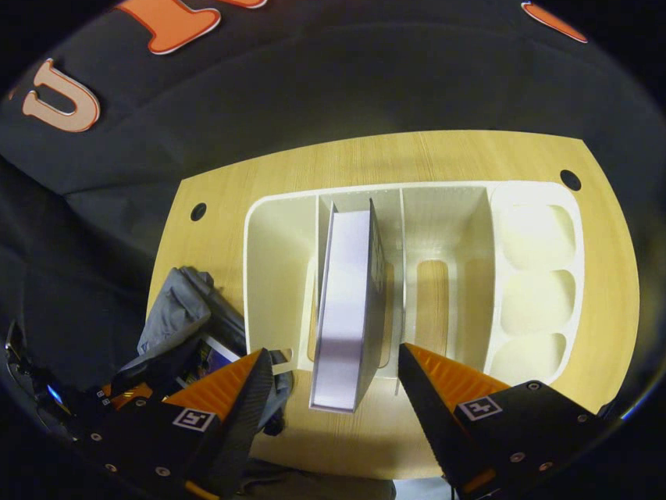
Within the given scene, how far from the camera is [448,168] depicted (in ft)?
1.353

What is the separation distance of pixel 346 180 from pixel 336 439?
1.732 feet

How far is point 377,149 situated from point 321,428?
0.595 metres

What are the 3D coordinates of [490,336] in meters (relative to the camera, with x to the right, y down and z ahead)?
(0.135, 0.082, 0.171)

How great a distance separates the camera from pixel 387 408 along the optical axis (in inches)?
11.69

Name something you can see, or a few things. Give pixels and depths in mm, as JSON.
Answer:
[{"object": "white bookshelf", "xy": [282, 276], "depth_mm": 339}]

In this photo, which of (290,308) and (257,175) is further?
(257,175)

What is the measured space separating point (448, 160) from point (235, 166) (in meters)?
0.510

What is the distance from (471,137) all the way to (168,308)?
2.495ft

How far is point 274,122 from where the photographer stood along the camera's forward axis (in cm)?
42.4

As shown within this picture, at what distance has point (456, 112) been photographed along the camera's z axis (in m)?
0.365

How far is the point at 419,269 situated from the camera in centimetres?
35.9

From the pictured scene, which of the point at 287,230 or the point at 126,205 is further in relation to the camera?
the point at 126,205

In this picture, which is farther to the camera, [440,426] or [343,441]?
[343,441]

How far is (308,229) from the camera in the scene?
325 millimetres

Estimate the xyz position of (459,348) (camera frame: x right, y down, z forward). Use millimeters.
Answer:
(172, 148, 283)

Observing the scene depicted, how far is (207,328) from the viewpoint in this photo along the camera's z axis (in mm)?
402

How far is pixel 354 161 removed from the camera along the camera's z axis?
18.88 inches
